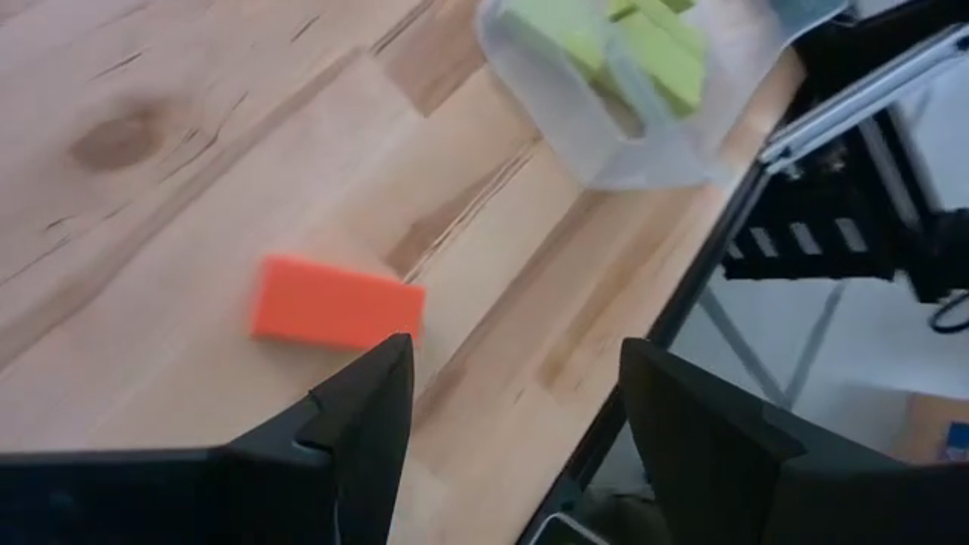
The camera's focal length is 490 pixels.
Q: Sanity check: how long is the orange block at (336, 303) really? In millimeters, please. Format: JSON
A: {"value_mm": 64}
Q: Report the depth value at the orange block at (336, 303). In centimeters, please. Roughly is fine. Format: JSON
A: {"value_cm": 18}
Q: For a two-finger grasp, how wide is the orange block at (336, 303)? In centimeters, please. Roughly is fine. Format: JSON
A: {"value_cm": 3}
